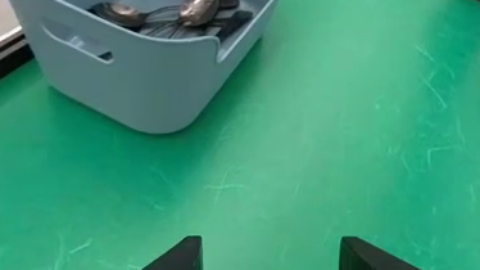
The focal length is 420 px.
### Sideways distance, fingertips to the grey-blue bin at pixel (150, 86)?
Should be 7 cm to the left.

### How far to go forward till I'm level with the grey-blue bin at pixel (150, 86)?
21 cm or so.

